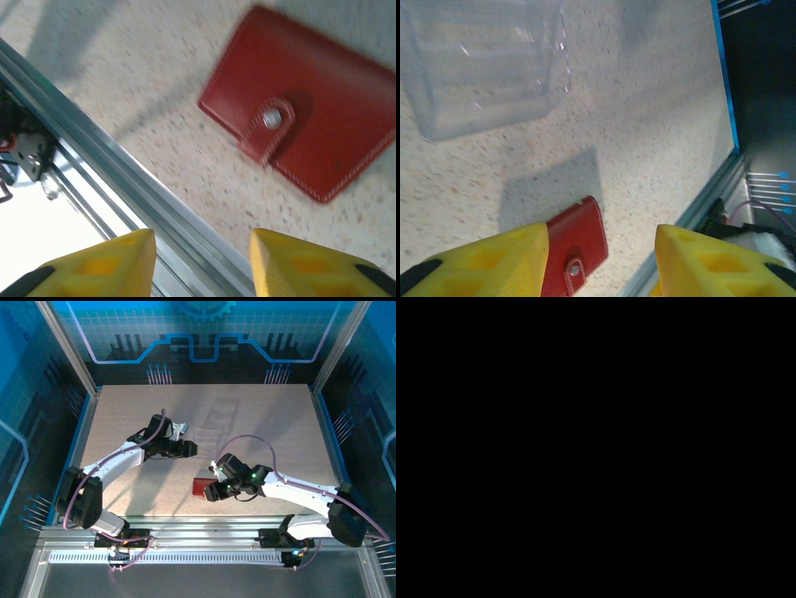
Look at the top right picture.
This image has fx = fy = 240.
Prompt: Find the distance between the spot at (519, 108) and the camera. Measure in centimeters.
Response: Approximately 21.8 centimeters

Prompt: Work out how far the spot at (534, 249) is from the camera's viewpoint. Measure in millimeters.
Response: Approximately 78 millimeters

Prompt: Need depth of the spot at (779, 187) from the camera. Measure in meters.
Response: Approximately 0.652 meters

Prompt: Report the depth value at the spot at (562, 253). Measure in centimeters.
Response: Approximately 22.3 centimeters

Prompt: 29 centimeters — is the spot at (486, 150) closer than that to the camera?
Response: Yes

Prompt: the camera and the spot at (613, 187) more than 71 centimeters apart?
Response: No

